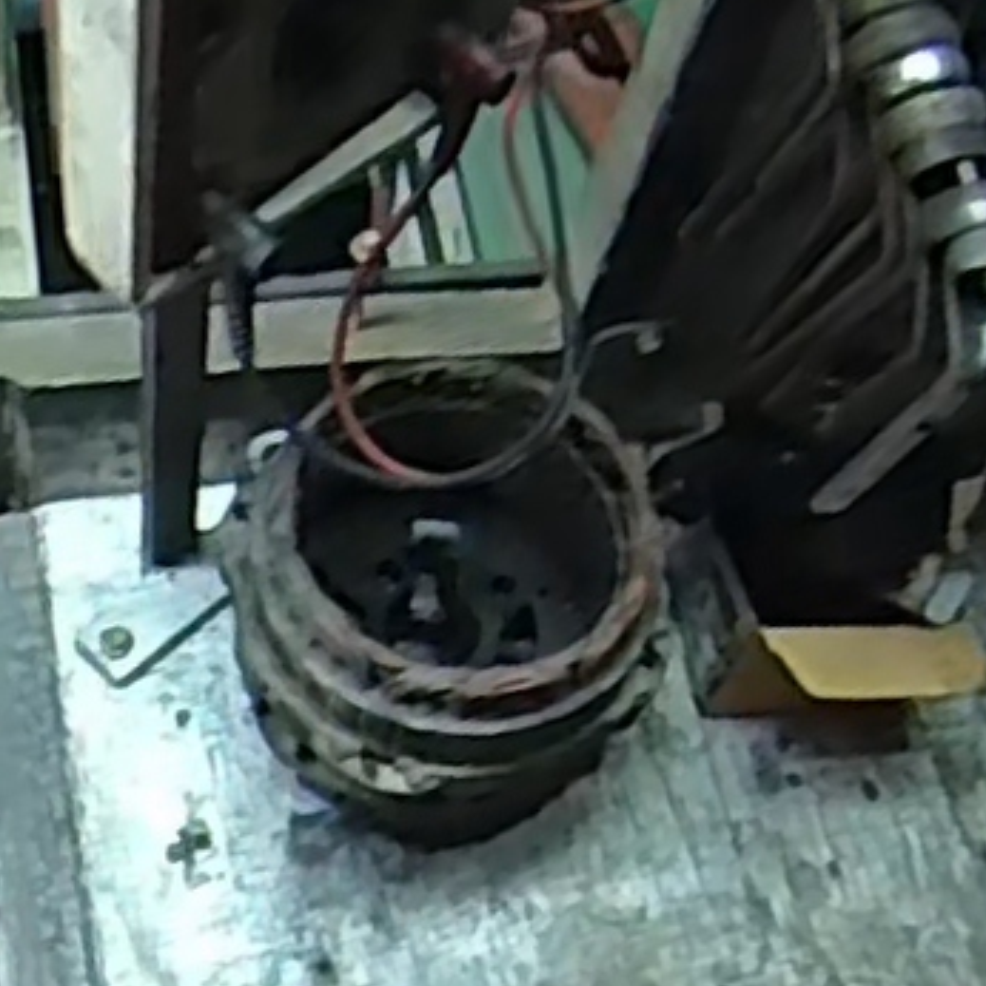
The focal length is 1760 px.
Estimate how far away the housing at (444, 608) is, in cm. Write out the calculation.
Opposite edges: (441, 363), (441, 847)
Real span: about 15.9 cm
Span in the image = 847 - 363 = 484 px
Depth = focal length * real span / span in the image = 1760 * 15.9 / 484 = 57.8 cm
